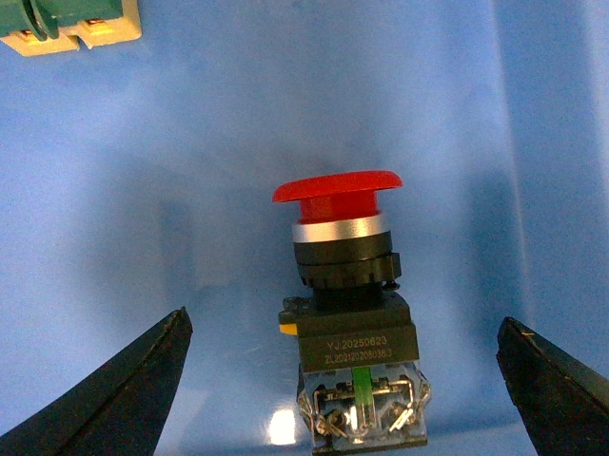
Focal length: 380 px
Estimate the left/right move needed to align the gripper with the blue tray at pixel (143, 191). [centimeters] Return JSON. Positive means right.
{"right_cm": -6.6}
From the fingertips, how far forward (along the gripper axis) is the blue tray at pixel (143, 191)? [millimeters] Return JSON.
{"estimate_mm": 47}
